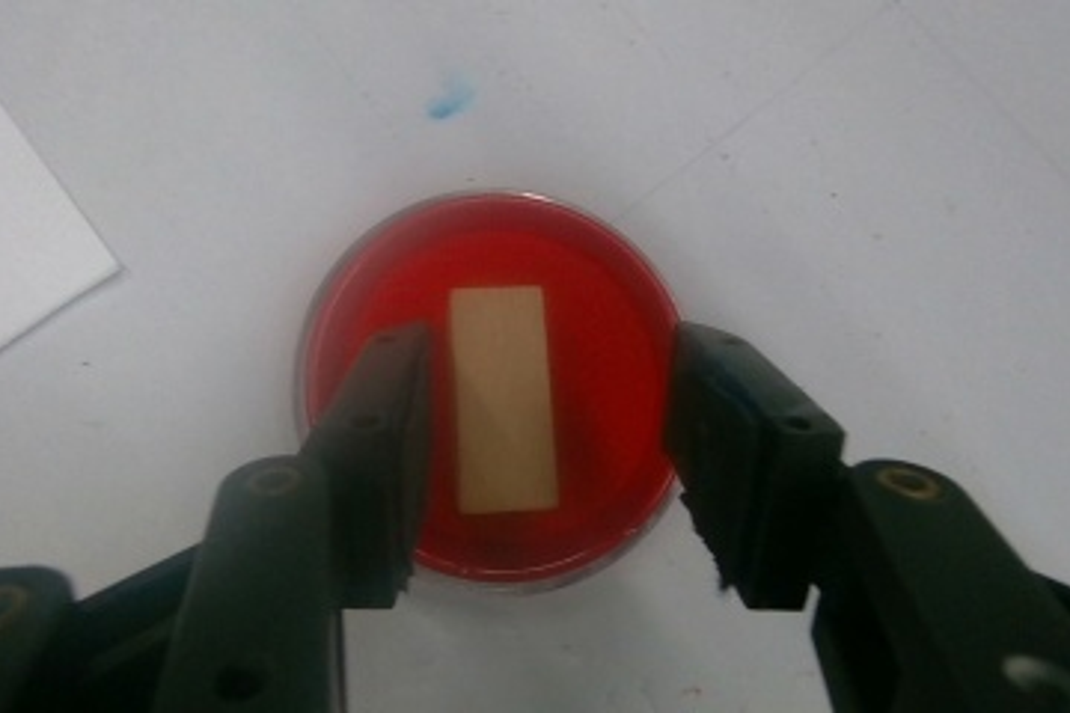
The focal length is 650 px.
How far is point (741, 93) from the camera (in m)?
0.16
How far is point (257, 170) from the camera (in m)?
0.14
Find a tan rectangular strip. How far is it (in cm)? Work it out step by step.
Pixel: (503, 399)
Edge pixels: (498, 286), (508, 511)
Span in pixels = sqrt((508 - 498)**2 + (511 - 286)**2) = 225 px
Actual span ~ 3.1 cm
Distance = focal length * actual span / span in pixels = 650 * 3.1 / 225 = 9.0 cm
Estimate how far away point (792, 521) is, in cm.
7.2
